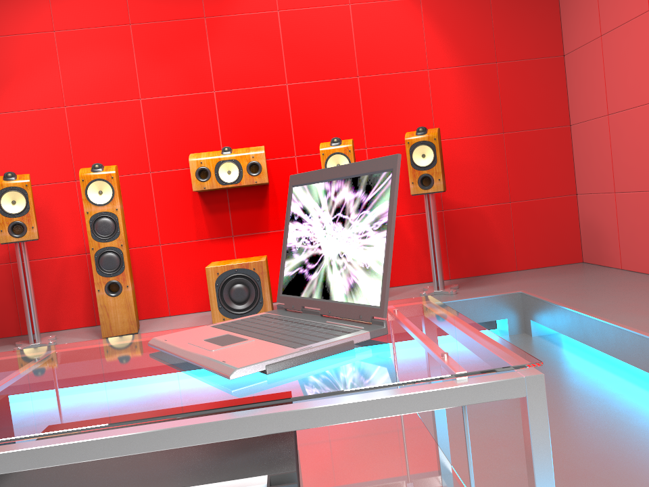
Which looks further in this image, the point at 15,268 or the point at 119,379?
the point at 15,268

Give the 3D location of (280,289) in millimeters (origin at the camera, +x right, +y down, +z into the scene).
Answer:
(-89, 93, 1204)

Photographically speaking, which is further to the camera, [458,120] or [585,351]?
[458,120]

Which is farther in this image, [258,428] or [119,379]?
[119,379]

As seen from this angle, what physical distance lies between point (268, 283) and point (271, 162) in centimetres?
97

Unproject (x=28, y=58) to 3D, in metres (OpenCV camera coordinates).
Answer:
(-1.97, -1.23, 4.01)

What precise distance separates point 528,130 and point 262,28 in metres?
2.01

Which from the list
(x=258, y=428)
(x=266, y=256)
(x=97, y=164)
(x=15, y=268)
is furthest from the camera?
(x=15, y=268)

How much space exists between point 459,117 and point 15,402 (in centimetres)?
385

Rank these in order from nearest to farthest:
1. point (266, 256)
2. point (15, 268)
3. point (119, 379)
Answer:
point (119, 379), point (266, 256), point (15, 268)

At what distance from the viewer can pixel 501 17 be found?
422 cm

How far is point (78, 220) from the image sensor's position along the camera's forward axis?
13.4ft

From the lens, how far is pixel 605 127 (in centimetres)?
386

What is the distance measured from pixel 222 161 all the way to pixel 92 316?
1401 millimetres

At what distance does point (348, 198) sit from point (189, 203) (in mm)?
3245

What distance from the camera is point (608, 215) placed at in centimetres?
395

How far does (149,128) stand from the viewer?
409cm

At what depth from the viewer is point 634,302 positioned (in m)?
2.90

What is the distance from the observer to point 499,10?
13.8 ft

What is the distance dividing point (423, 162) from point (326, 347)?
2972mm

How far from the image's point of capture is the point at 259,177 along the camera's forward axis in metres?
3.94

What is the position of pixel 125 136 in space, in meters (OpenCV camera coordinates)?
(-1.35, -0.73, 4.08)

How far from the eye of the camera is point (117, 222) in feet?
11.8
